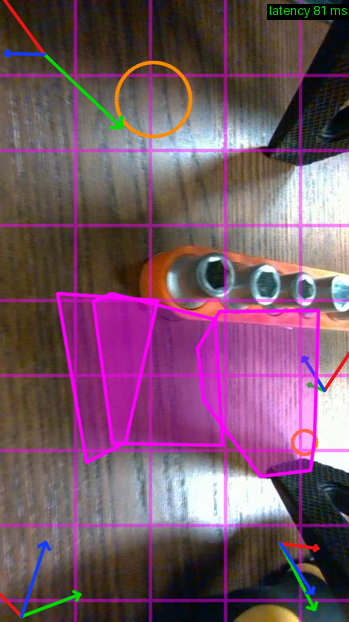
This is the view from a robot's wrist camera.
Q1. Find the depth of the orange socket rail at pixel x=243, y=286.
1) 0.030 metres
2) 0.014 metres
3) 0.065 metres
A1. 3

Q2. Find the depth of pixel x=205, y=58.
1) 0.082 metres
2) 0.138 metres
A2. 1

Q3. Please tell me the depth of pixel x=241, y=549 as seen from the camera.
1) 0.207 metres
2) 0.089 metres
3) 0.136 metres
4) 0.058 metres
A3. 2

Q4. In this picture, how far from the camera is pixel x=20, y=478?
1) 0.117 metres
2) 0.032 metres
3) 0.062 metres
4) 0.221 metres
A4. 3

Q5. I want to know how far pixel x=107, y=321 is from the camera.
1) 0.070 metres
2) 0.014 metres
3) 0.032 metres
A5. 1

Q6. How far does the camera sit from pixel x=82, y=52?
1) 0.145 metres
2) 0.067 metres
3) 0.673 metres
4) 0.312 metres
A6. 2

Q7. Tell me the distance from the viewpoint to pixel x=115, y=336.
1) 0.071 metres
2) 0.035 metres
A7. 1

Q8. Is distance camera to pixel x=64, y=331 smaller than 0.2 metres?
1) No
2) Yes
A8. 2

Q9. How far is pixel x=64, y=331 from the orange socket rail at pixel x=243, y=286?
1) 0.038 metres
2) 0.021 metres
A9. 1

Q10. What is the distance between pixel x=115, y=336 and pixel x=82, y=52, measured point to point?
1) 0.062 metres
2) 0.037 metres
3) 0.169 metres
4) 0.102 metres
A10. 1

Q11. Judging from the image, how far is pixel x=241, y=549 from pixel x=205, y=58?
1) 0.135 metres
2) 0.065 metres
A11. 1

